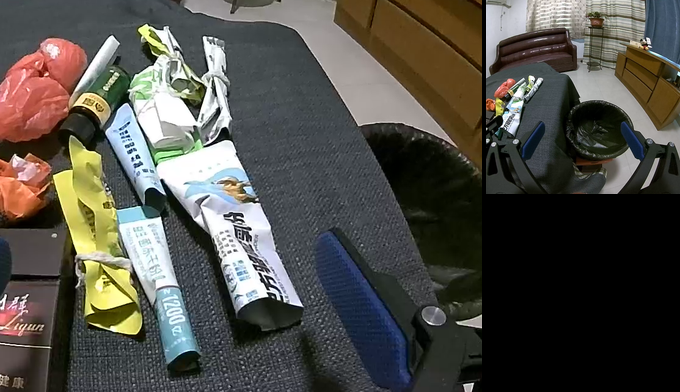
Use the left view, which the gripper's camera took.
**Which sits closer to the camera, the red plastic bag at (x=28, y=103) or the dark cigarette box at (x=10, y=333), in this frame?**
dark cigarette box

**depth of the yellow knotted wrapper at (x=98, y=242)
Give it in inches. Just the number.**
5.7

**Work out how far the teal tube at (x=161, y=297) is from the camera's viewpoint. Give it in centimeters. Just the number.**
14.3

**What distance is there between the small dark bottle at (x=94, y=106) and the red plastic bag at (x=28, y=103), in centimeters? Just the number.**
3.9

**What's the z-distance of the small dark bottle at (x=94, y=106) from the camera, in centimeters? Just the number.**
19.6

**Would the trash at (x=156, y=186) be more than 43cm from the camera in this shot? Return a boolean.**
false

